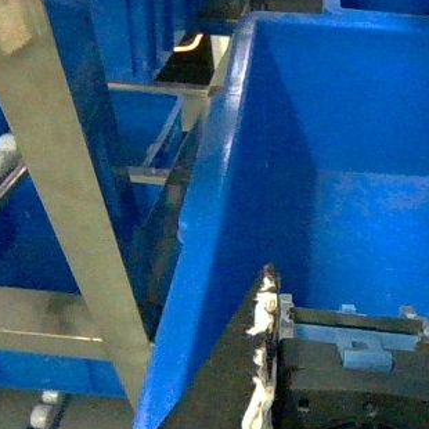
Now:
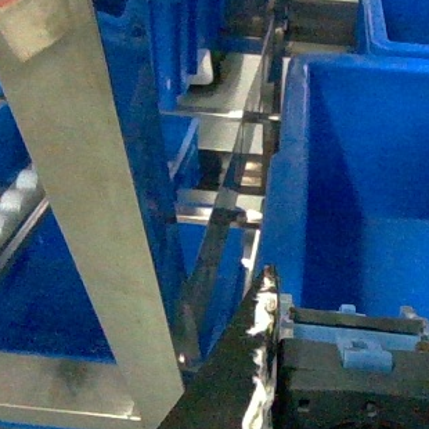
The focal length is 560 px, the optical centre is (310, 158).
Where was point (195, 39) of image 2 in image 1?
[171, 16]
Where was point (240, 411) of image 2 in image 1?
on the gripper
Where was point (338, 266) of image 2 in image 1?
[292, 213]
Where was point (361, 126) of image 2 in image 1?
[311, 82]
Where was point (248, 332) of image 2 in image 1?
on the gripper
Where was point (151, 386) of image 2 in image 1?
[106, 297]
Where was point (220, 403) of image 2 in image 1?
on the gripper
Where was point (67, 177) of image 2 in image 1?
[14, 78]
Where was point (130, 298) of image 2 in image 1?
[78, 200]
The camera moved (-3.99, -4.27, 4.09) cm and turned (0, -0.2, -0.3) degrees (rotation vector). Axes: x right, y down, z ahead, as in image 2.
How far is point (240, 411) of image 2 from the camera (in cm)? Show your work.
Same point in image 1: it moves with the camera, so can't triangulate
Depth by eye ≈ 6.6 cm
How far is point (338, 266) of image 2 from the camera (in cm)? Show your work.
Same point in image 1: (292, 213)
Lens distortion: small
Without the rotation = (292, 213) rotated by (0, 0.2, 0.3) degrees = (294, 213)
Disparity in y = 213 − 266 = -53 px
Pixels from centre = 213 − 158 = 55 px
Depth = (focal length × move down − pixels from centre × move ahead) / disparity = (560 × (-4.27) − 55 × 4.09) / (-53) = (-2391.2 − 224.95) / (-53) = -2616.15 / (-53) = 49.4 cm
